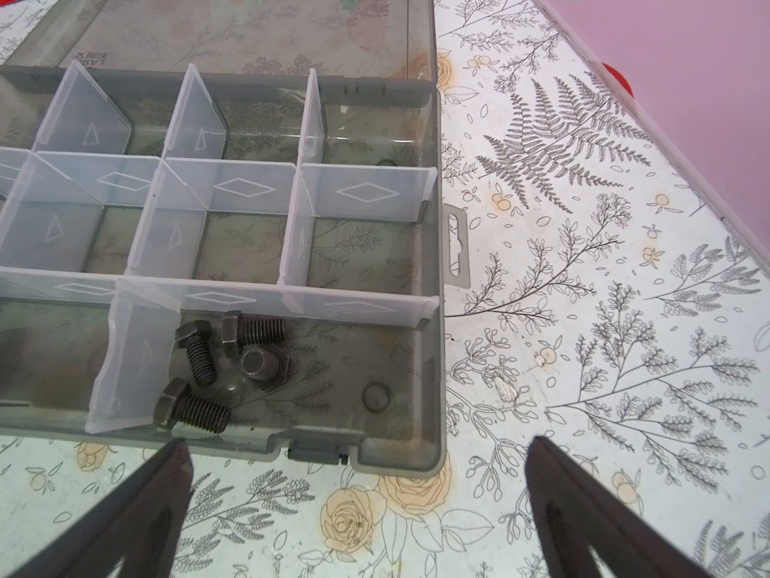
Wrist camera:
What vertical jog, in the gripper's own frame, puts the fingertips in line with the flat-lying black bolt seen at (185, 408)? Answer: Down: 5.3 cm
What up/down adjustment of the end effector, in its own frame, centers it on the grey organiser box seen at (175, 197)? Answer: Up: 3.3 cm
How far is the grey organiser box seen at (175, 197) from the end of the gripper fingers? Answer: 16.8 cm
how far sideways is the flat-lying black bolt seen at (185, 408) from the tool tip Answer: Left: 9.0 cm
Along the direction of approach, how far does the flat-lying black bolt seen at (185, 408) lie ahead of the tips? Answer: 6.4 cm
